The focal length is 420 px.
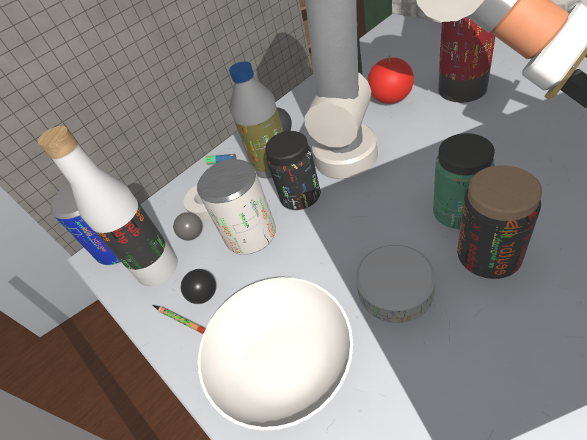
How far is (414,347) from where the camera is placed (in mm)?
440

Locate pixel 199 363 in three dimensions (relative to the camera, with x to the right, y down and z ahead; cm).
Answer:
(-9.6, 14.8, 43.7)

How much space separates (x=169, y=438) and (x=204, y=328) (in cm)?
102.8

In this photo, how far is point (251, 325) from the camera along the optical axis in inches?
19.14

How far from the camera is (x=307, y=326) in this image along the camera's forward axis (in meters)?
0.475

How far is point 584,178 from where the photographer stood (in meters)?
0.534

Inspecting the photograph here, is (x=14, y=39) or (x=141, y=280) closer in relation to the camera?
(x=141, y=280)

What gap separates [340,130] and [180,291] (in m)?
0.297

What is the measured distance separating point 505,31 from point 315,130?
0.244 meters

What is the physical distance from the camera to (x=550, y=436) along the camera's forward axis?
366mm

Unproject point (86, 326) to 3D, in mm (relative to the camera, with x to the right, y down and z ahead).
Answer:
(-815, 420, 1667)

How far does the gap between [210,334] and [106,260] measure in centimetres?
22.6

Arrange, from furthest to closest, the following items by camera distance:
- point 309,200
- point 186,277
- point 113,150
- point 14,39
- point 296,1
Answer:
point 296,1
point 113,150
point 14,39
point 309,200
point 186,277

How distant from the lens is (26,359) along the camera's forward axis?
162.4cm

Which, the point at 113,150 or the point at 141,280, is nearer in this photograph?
the point at 141,280

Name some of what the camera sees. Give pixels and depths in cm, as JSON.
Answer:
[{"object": "bowl", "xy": [275, 353], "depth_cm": 46.3}, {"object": "bottle", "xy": [253, 115], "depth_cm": 56.9}, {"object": "jar", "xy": [458, 174], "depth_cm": 45.5}, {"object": "battery", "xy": [219, 158], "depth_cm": 69.5}]

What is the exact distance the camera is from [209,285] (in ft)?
1.669

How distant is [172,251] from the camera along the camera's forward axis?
0.578 meters
